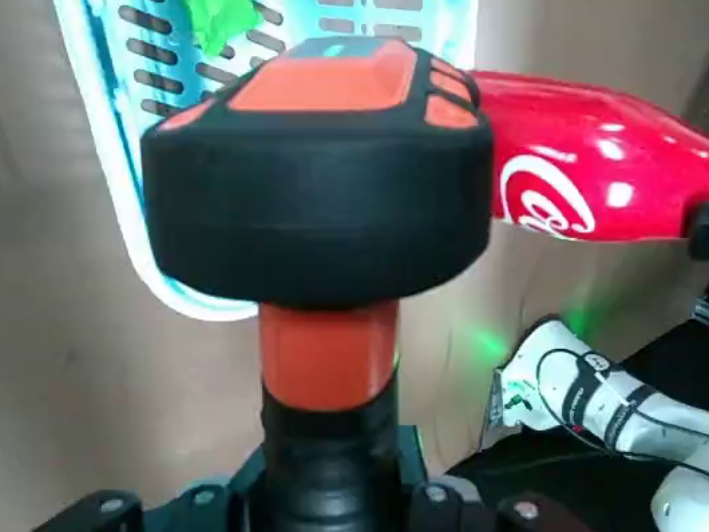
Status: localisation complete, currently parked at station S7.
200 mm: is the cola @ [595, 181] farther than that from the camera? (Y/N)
N
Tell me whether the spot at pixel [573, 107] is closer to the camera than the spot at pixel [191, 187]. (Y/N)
N
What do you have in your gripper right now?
A black and orange handheld device
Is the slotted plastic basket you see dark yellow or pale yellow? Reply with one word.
Blue
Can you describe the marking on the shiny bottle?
It has white, curly script lettering on it.
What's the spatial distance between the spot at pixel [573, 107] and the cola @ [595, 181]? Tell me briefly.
Around 21 mm, point to point.
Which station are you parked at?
Station S7
